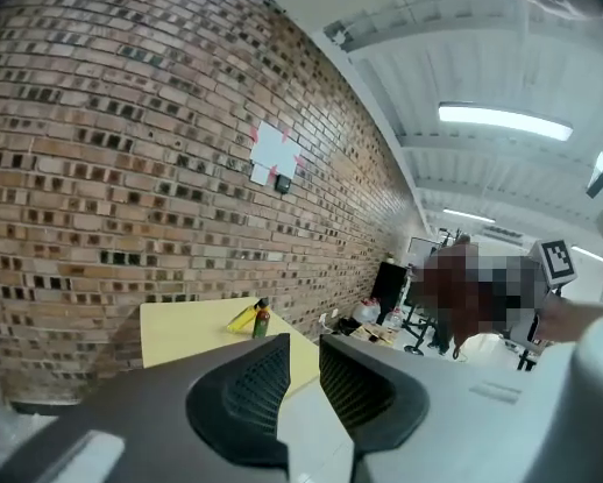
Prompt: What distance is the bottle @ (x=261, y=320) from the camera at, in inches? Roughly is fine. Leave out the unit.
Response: 24

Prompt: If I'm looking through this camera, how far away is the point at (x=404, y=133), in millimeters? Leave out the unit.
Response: 2089

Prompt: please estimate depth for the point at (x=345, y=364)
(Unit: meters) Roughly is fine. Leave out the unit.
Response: 0.08

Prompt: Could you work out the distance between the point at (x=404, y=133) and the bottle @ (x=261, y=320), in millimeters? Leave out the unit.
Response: 2868

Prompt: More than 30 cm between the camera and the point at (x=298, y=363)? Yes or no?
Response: Yes.

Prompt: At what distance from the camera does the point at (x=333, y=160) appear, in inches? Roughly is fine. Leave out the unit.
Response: 49

